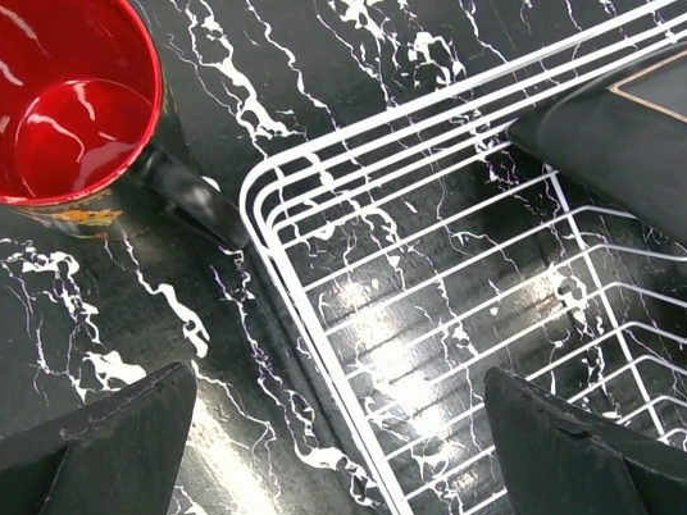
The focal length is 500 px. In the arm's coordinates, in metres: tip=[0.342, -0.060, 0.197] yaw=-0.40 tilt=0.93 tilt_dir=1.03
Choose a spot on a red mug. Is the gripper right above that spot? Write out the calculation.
Red mug: pixel (50, 103)
Going straight down, the gripper lands at: (289, 353)
Offset right in the picture ≈ -0.145 m
Offset up in the picture ≈ 0.146 m
Picture right, in the arm's axes = (cos(yaw), sin(yaw)) = (cos(-0.40), sin(-0.40)) = (0.921, -0.389)
Picture up, in the arm's axes = (-sin(yaw), cos(yaw)) = (0.389, 0.921)
Move = offset right × picture right + offset up × picture up = -0.145 × (0.921, -0.389) + 0.146 × (0.389, 0.921) = (-0.077, 0.191) m
Target = tip + move = (0.342, -0.060) + (-0.077, 0.191) = (0.265, 0.131) m
Length of the move = √((-0.077)² + 0.191²) = 0.206 m
Lined up (within 0.02 m)? 0.206 ≥ 0.02, so no
